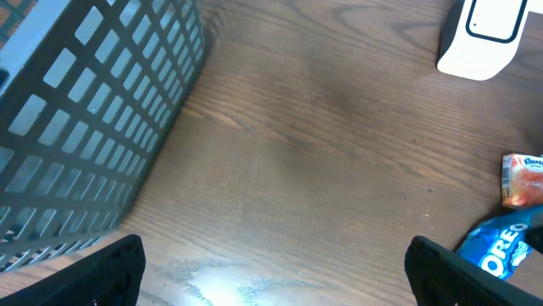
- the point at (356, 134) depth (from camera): 422 millimetres
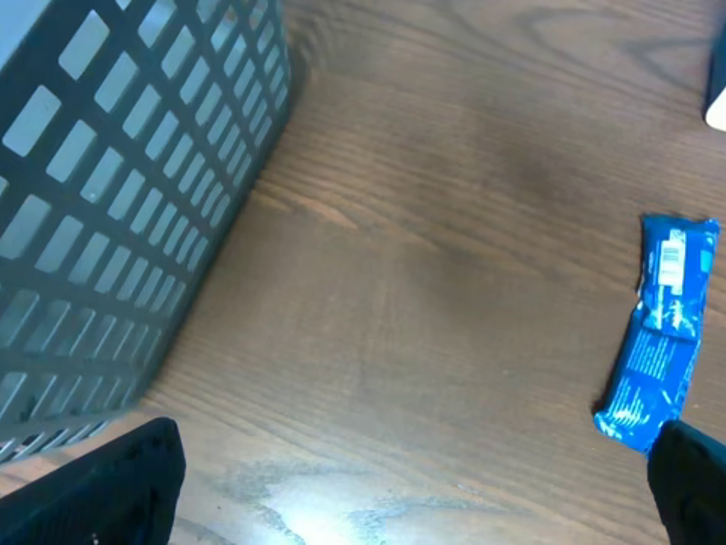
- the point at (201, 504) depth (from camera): 379 millimetres
